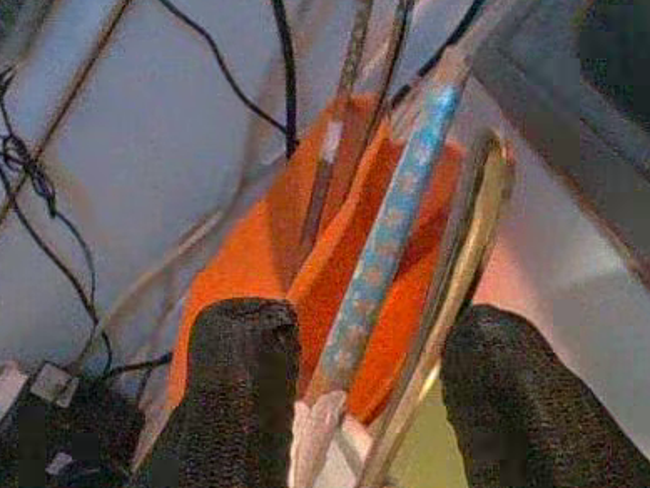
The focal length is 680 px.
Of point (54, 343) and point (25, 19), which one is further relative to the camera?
point (54, 343)

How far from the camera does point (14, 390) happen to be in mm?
537

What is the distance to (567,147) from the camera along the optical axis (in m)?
0.291

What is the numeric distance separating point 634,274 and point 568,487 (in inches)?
6.58

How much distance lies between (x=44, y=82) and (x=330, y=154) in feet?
0.766

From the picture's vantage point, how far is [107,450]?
527 mm

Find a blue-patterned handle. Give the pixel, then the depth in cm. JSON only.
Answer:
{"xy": [391, 218], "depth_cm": 14.1}

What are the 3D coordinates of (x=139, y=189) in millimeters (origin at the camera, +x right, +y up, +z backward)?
(-145, 41, -527)

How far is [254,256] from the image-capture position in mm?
419

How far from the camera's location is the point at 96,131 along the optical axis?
505 millimetres

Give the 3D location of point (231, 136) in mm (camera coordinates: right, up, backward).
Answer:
(-69, 78, -503)

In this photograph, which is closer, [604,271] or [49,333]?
[604,271]

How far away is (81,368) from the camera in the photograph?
589mm

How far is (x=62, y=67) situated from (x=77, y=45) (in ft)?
0.063

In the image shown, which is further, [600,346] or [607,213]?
[607,213]

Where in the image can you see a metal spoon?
[450,258]

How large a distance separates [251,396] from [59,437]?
509mm

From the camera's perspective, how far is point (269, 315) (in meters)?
0.094

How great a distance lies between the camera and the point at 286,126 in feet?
1.492
